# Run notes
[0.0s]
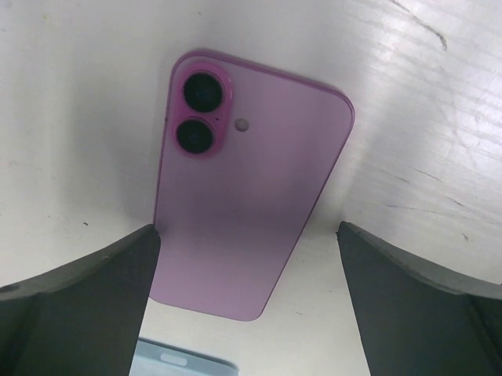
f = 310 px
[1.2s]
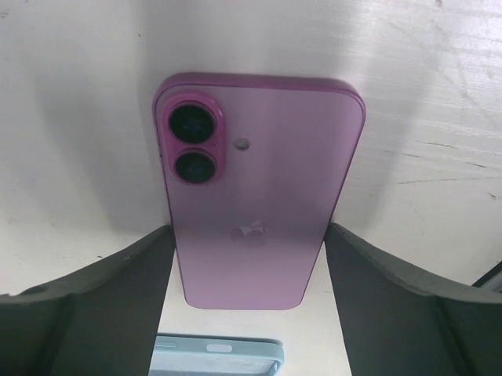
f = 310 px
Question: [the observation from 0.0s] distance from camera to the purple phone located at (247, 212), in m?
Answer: 0.143

